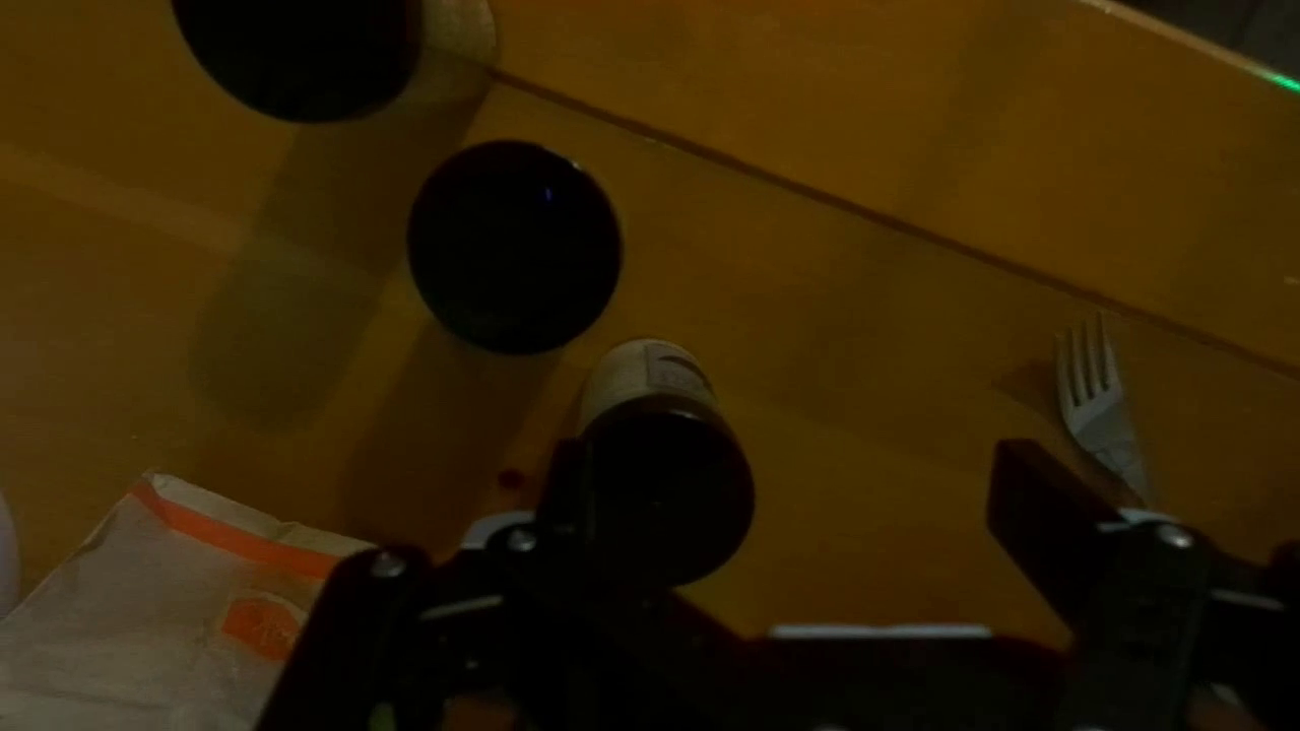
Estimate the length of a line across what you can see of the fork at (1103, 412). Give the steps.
Physical size ≈ 2.2 cm
Endpoints: (1064, 423), (1127, 406)
Apparent size = √((1127 − 1064)² + (423 − 406)²) = 65 px
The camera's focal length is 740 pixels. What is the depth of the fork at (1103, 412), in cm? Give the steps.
Distance = focal length × physical size / apparent size = 740 × 2.2 / 65 = 25.0 cm
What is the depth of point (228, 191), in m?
0.236
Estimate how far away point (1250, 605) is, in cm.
11.2
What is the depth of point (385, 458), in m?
0.259
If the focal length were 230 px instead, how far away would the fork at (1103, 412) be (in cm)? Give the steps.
Distance = focal length × physical size / apparent size = 230 × 2.2 / 65 = 7.8 cm
